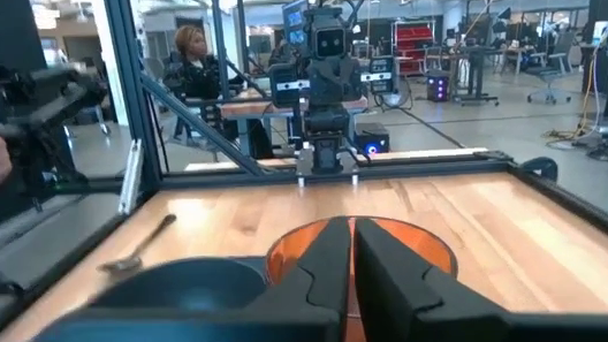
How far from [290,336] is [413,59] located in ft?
14.96

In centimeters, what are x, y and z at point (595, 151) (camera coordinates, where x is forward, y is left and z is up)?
(288.0, -231.7, 15.4)

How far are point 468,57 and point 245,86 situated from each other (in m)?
3.07

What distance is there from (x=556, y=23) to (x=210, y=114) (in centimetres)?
409.0

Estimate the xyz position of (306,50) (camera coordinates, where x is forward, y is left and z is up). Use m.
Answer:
(0.613, -0.005, 0.197)

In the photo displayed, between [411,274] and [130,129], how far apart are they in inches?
29.15

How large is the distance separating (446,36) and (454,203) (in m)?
4.10

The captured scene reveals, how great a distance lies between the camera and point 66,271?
493 mm

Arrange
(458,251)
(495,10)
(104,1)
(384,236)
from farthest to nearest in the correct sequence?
(495,10) → (104,1) → (458,251) → (384,236)

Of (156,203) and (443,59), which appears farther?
(443,59)

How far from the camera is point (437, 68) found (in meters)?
4.21

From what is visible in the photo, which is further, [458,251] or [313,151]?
[313,151]

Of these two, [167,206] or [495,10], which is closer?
[167,206]

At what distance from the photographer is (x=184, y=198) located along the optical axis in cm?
70.8

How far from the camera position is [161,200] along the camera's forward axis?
703mm

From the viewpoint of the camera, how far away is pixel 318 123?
2.373 feet

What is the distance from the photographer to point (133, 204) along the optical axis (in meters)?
0.67

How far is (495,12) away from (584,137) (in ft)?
5.90

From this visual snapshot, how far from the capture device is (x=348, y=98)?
0.53 metres

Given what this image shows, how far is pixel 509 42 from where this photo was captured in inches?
161.73

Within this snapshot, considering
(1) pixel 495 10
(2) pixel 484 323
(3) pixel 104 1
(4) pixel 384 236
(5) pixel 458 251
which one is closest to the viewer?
(2) pixel 484 323

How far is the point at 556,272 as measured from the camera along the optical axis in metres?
0.41

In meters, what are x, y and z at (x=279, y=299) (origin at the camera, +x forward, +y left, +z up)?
(0.060, 0.004, -0.021)
